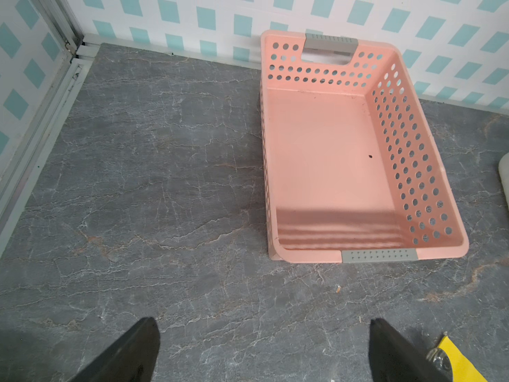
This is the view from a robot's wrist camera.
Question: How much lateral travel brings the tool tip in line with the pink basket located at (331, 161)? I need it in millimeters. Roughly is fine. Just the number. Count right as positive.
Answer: 110

